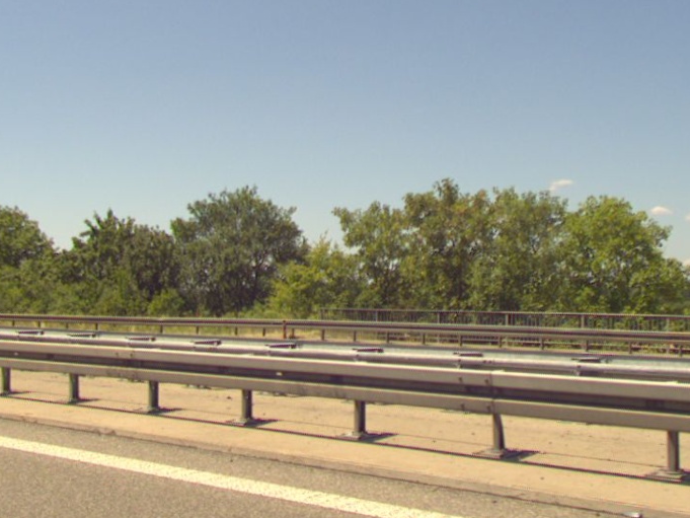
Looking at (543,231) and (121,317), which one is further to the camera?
(121,317)

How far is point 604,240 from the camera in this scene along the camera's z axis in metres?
33.1

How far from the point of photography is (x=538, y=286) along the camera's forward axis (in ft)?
109

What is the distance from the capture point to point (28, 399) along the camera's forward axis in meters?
11.5

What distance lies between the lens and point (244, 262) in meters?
46.1

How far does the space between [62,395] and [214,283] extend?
112 ft

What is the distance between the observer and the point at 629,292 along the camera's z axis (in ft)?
106

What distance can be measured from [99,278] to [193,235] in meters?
5.38

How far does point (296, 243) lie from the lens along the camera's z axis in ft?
160

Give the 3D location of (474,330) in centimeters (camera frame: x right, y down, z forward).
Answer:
(376, 205, 2981)

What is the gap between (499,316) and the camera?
3319 centimetres

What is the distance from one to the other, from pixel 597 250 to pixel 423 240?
288 inches

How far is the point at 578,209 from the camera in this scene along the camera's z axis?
116 feet

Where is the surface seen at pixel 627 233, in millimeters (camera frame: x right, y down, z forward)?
(8617, -748, 31537)

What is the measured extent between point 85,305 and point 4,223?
1871 cm

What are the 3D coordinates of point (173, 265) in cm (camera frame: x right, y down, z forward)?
(-794, 29, 4645)

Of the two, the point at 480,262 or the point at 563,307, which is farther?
the point at 480,262

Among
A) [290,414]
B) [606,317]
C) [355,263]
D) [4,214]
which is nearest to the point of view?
[290,414]

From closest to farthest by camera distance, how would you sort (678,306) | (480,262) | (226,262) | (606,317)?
(606,317)
(678,306)
(480,262)
(226,262)

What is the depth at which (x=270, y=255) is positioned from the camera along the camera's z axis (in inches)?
1857

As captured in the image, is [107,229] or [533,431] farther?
[107,229]

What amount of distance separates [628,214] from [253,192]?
2171 cm

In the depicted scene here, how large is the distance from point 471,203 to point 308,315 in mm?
9414
